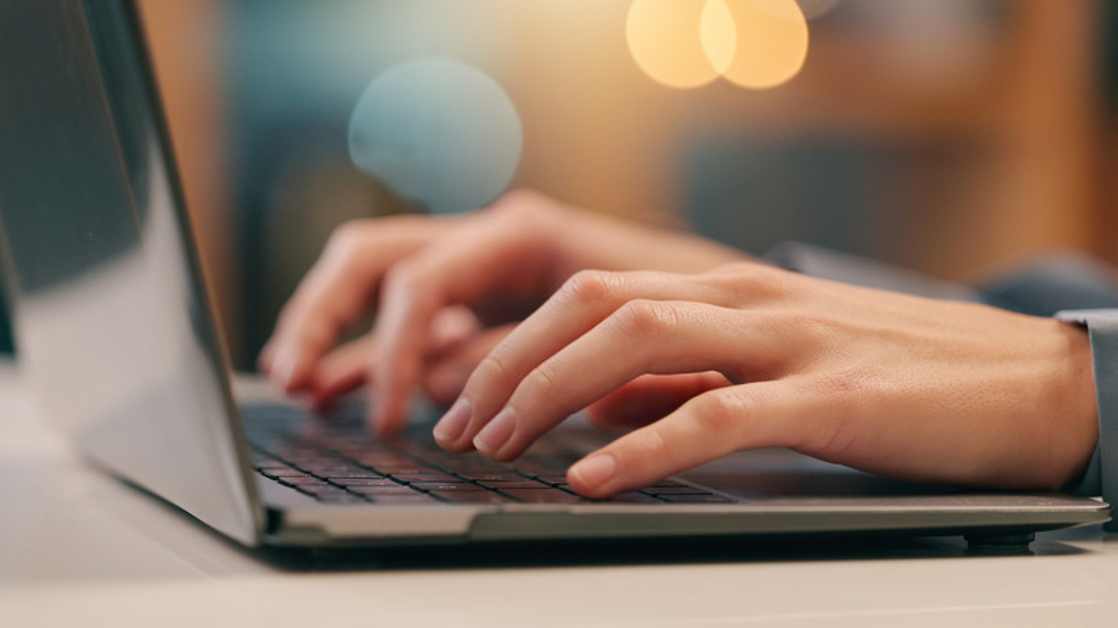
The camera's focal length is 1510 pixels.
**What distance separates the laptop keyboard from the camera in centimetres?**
36.6 centimeters

